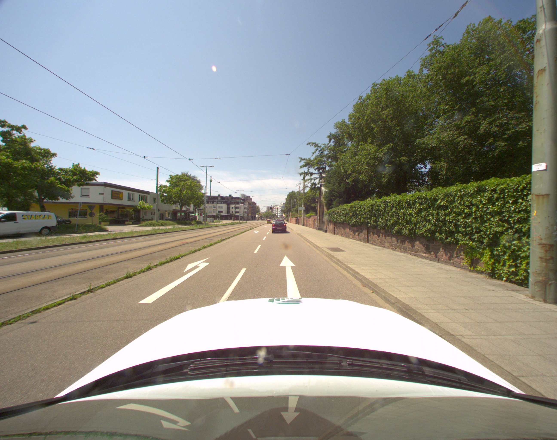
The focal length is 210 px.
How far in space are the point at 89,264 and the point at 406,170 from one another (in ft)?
60.3

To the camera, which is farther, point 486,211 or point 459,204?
point 459,204

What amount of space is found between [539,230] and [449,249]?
9.23 ft

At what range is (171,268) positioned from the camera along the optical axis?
652cm

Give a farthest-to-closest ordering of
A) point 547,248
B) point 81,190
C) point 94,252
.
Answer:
point 81,190
point 94,252
point 547,248

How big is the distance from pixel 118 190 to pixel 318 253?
138 ft

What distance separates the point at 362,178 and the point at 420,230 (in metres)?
8.44

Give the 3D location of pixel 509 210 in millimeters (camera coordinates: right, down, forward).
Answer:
(4894, -188, 4492)

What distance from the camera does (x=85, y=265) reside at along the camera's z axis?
671 centimetres

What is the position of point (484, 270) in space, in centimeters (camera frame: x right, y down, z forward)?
(492, 124, 508)

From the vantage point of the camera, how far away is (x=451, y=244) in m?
6.20

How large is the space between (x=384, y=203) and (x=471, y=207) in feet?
13.7

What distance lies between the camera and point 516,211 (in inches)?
172

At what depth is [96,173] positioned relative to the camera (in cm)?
2329

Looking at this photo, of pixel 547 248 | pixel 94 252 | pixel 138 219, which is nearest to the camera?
pixel 547 248

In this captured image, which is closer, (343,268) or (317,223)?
(343,268)

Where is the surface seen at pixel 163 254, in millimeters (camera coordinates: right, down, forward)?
(-5080, 1484, 8875)

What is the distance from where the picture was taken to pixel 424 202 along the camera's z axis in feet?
22.3

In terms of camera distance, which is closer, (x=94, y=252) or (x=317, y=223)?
(x=94, y=252)

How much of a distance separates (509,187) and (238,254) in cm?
835

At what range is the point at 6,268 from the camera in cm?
620

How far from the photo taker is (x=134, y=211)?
1768 inches

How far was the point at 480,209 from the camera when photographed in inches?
199
